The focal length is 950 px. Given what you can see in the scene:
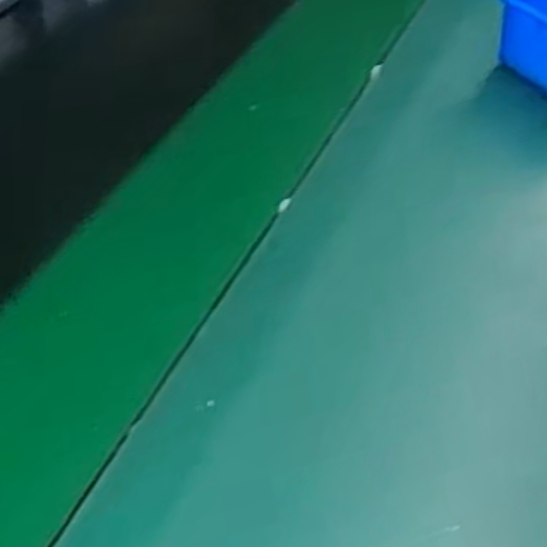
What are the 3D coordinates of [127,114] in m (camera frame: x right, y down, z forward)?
(-0.336, -0.368, 2.203)

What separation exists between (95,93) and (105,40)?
12.7cm

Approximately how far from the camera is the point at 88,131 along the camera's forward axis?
2.245m

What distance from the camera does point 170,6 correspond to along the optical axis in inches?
81.75

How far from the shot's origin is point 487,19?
872mm

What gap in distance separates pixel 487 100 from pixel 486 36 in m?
0.065

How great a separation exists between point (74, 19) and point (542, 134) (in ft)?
4.834

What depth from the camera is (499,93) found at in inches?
35.05

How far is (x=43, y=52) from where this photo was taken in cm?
216.5

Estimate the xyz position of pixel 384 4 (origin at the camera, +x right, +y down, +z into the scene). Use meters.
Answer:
(0.117, -0.284, 0.997)

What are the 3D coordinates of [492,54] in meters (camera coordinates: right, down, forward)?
(0.202, -0.202, 0.871)

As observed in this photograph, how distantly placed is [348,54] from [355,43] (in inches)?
0.90

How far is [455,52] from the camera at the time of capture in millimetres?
905

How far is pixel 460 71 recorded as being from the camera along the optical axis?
91.1cm

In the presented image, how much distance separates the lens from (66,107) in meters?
2.222

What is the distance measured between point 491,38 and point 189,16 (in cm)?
130.4

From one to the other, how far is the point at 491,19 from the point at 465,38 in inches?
1.32

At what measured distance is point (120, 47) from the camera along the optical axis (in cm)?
215.0
